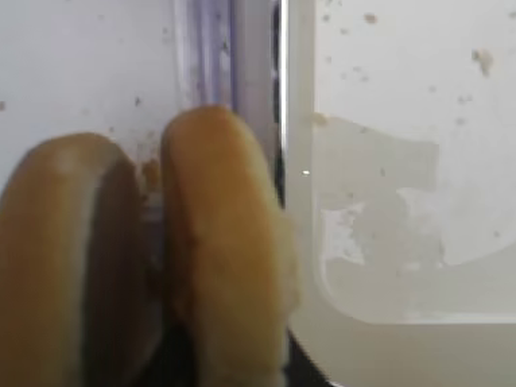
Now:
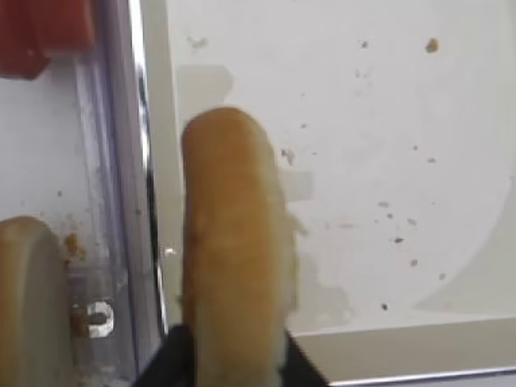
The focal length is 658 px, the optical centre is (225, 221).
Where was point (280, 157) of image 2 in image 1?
[471, 63]
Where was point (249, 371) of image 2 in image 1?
moved
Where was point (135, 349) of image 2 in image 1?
hidden
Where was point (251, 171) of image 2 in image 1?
moved
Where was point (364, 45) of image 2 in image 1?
out of view
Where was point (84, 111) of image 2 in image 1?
out of view
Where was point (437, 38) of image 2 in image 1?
out of view
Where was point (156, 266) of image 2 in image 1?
hidden
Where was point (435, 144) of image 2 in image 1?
out of view
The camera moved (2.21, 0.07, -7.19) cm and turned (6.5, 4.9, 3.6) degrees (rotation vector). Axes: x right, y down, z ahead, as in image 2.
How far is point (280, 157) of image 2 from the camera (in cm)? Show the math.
Same point in image 1: (471, 63)
Lens distortion: small
Without the rotation = (471, 63) rotated by (-6.5, -4.9, -3.6) degrees = (397, 131)
Disparity in x = 397 - 280 = 117 px
Pixels from centre = 397 - 225 = 172 px
Depth = (focal length * move right - pixels from centre * move ahead) / disparity = (658 * 2.21 - 172 * (-7.19)) / 117 = (1454.18 - (-1236.68)) / 117 = 2690.86 / 117 = 23.0 cm
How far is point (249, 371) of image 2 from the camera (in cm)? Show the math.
Same point in image 1: it moved, so can't triangulate
Depth by eye: about 8.9 cm
